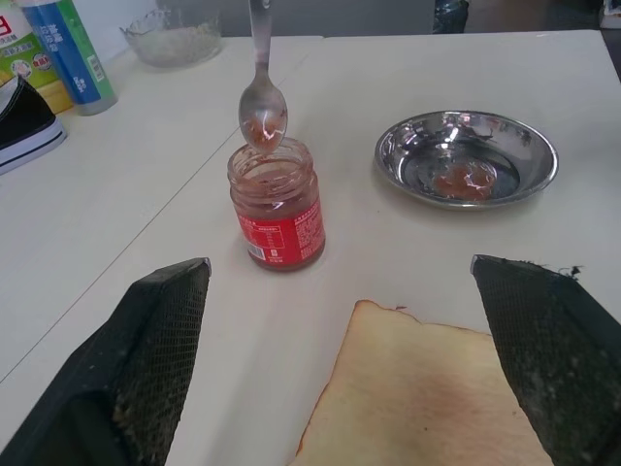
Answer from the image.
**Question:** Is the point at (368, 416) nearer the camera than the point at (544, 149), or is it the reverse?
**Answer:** the point at (368, 416)

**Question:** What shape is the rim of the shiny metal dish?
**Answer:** Round

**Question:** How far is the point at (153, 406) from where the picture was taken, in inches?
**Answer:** about 2.6 inches

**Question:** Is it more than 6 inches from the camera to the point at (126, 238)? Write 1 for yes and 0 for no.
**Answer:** 1

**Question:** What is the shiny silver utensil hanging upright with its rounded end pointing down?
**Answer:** A spoon

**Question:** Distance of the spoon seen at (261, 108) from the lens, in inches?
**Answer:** about 8.1 inches

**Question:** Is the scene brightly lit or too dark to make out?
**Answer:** Brightly lit

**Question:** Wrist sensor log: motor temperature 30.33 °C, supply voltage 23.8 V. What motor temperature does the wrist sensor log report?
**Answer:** 30.33 °C

